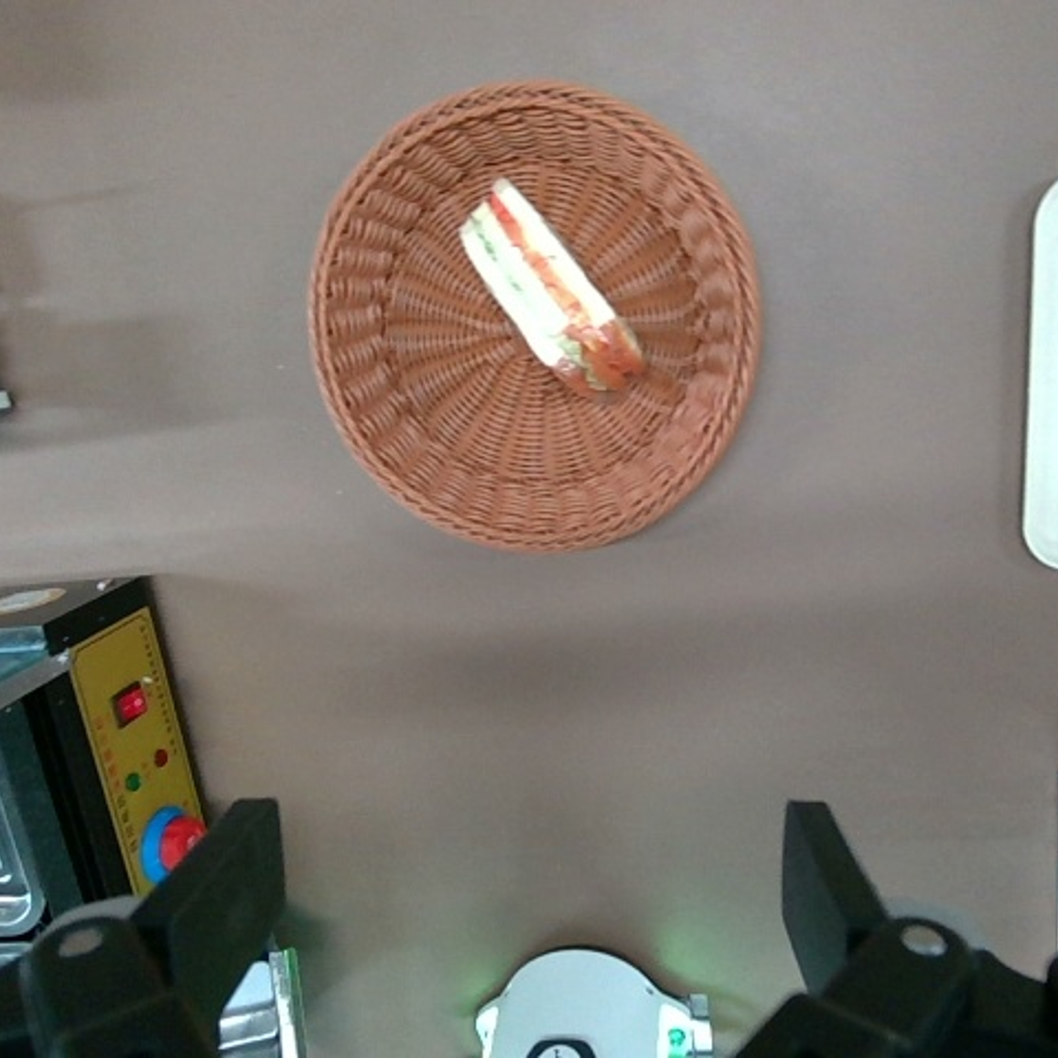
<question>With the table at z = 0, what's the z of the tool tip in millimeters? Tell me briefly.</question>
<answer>The tips are 466 mm up.</answer>
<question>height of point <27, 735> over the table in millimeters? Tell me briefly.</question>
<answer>It's 142 mm up.</answer>
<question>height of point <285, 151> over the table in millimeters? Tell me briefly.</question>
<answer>Its height is 0 mm.</answer>
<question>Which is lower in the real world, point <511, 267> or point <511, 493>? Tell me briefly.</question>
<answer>Point <511, 493> is lower.</answer>
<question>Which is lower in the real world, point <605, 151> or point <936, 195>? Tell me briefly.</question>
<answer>It's point <936, 195>.</answer>
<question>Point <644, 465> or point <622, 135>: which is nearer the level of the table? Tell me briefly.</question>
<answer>Point <644, 465> is lower.</answer>
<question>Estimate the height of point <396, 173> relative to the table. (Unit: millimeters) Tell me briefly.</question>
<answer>It's 36 mm up.</answer>
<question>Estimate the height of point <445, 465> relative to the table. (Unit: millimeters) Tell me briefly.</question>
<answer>Its height is 17 mm.</answer>
